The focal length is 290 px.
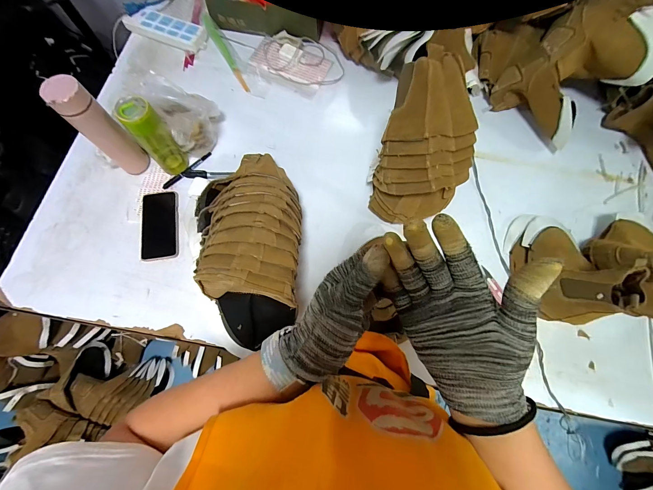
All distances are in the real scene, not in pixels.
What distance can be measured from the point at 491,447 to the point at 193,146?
0.80 m

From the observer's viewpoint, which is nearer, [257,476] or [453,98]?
[257,476]

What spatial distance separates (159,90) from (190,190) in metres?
0.24

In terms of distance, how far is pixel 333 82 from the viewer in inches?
32.87

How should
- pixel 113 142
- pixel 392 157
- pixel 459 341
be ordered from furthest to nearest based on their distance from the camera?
1. pixel 113 142
2. pixel 392 157
3. pixel 459 341

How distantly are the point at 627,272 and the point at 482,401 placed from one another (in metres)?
0.49

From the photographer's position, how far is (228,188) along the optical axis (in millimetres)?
573

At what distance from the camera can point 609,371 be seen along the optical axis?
61.2cm

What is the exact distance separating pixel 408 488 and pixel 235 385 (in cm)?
17.2

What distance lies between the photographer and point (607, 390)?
0.60 meters

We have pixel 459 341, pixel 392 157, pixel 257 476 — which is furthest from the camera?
pixel 392 157

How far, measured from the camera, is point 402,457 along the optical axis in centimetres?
21.9

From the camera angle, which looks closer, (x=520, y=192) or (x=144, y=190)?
(x=144, y=190)

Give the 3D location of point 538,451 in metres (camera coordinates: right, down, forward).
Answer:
(0.180, 0.175, 0.243)

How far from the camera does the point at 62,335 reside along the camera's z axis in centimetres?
109.2

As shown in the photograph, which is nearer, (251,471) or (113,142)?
(251,471)

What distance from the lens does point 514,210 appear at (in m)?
0.74

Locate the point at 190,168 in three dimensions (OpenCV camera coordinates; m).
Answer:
(-0.344, -0.193, 0.728)

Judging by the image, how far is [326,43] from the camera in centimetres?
88.1

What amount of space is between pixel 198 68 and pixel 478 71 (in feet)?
2.60

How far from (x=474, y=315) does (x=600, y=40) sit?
91.6cm

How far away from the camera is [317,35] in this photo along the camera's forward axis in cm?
86.0

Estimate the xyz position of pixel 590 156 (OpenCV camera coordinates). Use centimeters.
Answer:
(73.9, -24.8, 80.7)
